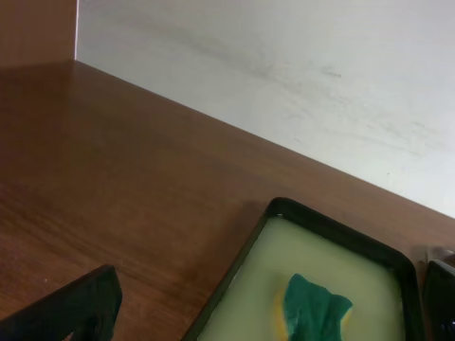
Input: Compute the lateral displacement of the sponge from the center of the fingertips. In m, please. Return JSON. Use signs: + is left.
Output: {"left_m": -0.037}
Input: Along the gripper's forward direction, how far do the fingertips have left to the sponge? In m, please. Return JSON.
Output: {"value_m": 0.135}
